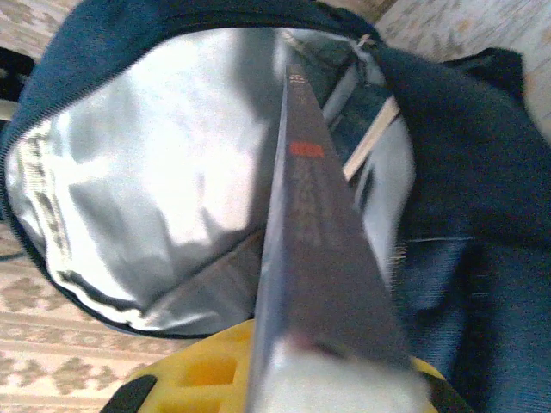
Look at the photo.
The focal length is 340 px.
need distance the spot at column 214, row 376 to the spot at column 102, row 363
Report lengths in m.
Approximately 0.786 meters.

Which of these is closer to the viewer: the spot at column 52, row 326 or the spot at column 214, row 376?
The spot at column 214, row 376.

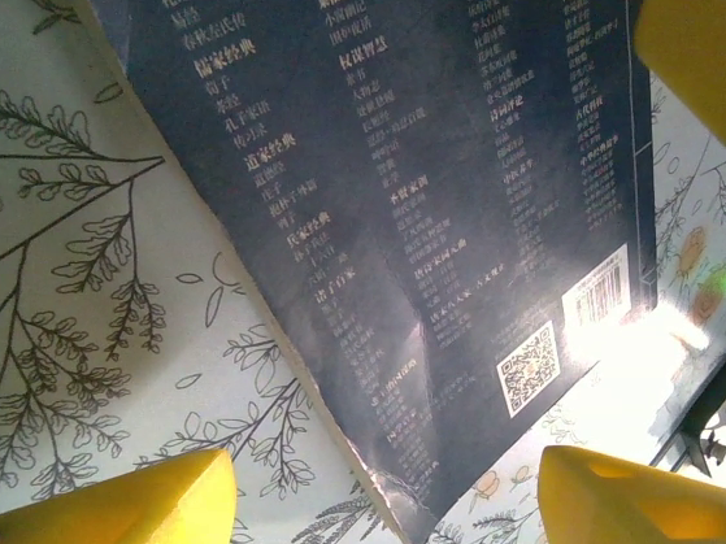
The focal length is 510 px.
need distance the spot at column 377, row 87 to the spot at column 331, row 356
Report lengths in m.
Approximately 0.057 meters.

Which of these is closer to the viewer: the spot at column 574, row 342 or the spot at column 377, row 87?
The spot at column 377, row 87.

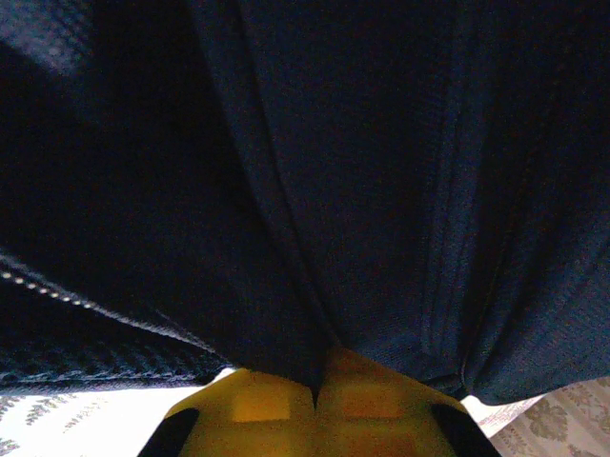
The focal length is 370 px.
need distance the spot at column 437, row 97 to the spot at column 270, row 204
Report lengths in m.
Approximately 0.039 meters.

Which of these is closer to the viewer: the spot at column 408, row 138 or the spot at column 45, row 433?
The spot at column 408, row 138.

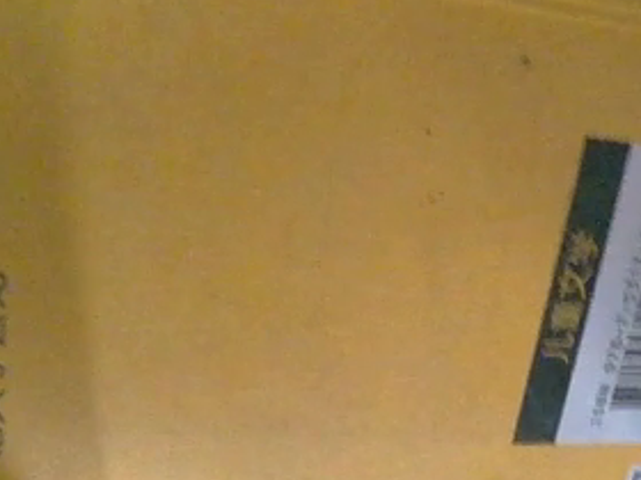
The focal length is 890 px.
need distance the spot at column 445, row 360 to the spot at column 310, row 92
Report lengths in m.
Approximately 0.029 meters.

